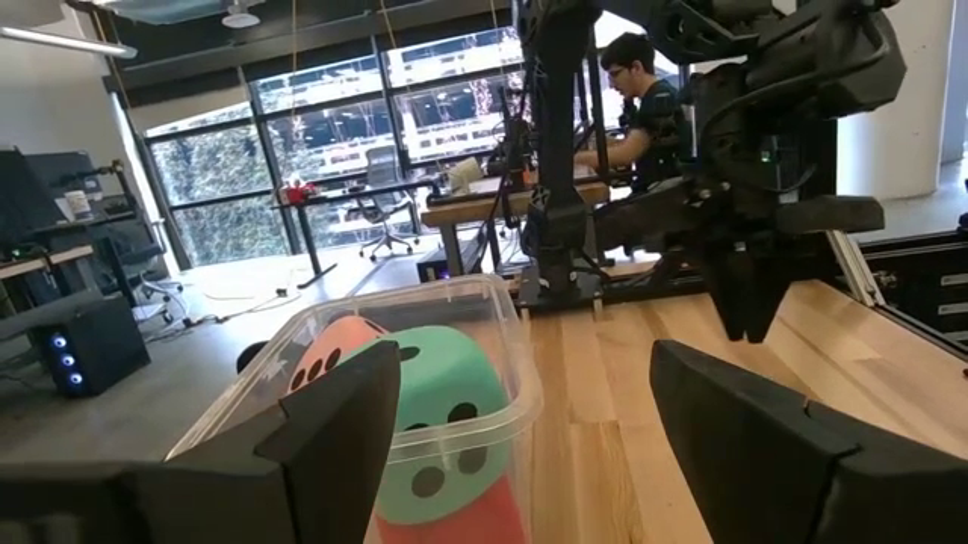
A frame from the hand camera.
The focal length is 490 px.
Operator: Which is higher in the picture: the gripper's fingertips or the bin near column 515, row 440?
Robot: the gripper's fingertips
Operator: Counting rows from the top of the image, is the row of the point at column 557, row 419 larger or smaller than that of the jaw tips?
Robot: larger
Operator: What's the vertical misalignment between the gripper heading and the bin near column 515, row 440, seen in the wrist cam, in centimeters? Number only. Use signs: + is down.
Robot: 10.2
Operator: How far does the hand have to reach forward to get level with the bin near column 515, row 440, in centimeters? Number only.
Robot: 10.2
